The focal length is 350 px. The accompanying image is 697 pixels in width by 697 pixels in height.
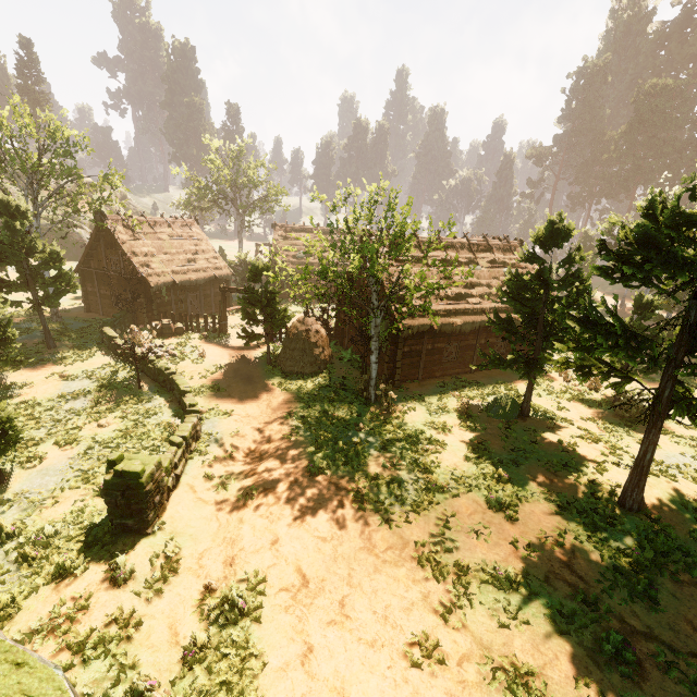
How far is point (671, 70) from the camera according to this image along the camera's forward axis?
207 ft

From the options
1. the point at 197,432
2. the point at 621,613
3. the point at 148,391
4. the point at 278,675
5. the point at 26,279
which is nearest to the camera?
the point at 278,675

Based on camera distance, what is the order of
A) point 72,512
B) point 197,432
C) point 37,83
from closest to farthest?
point 72,512
point 197,432
point 37,83

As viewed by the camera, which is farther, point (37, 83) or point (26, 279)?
point (37, 83)

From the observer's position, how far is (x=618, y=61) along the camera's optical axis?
72.4 metres

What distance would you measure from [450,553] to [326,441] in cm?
628

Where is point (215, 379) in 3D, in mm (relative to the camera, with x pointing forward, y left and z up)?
(19766, 7567, -1760)

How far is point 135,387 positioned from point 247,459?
27.5ft

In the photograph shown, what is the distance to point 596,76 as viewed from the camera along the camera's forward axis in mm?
61125

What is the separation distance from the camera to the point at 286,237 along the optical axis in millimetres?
39781

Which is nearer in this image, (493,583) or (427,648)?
(427,648)

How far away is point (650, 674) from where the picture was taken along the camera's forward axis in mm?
6941

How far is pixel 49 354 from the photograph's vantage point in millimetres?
20859

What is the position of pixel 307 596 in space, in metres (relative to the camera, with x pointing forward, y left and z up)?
(8.50, 1.00, -6.04)

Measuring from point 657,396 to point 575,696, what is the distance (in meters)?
7.34

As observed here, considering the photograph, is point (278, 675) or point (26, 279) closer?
point (278, 675)

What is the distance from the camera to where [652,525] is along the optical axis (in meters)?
10.1

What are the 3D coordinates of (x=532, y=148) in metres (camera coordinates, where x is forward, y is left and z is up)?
(70.44, -37.09, 40.39)

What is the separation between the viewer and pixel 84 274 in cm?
2827

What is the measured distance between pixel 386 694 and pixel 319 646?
5.17 feet

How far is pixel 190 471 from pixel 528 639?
35.6 ft

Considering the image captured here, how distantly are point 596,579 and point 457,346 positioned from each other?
13497 millimetres

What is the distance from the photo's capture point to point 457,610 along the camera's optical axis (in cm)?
812
